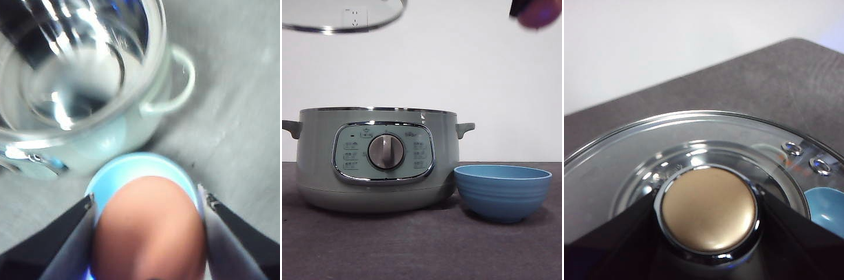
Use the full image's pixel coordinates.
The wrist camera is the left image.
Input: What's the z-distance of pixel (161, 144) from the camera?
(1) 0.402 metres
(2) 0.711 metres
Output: 1
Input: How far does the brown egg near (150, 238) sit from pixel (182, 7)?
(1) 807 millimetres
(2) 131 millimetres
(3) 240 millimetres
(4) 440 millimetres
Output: 4
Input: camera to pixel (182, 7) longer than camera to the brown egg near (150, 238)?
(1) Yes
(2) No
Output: 1
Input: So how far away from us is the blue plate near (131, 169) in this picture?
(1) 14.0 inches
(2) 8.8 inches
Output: 1
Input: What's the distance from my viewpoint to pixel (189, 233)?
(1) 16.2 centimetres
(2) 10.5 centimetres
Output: 2
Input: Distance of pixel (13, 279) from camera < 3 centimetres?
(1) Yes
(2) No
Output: 2
